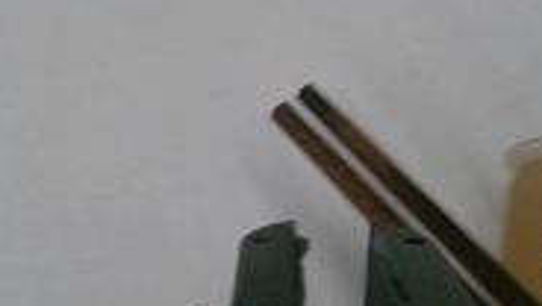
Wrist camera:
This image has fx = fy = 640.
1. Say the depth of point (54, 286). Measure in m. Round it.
0.15 m
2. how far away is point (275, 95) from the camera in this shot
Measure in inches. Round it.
6 in
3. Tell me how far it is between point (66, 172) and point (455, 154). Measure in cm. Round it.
10 cm
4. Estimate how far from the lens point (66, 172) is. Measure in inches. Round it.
6 in
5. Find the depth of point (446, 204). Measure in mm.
141 mm
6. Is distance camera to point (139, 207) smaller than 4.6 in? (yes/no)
no
